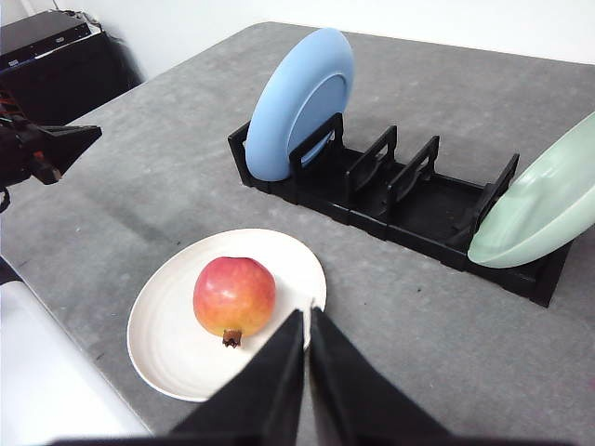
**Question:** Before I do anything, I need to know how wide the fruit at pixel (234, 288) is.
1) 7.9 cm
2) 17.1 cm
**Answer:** 1)

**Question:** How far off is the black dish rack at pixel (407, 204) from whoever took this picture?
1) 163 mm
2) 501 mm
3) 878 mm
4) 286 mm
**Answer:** 2)

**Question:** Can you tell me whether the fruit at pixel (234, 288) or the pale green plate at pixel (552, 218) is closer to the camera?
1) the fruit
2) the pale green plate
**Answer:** 2)

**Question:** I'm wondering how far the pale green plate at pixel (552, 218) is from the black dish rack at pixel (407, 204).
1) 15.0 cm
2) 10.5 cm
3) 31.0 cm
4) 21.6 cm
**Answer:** 4)

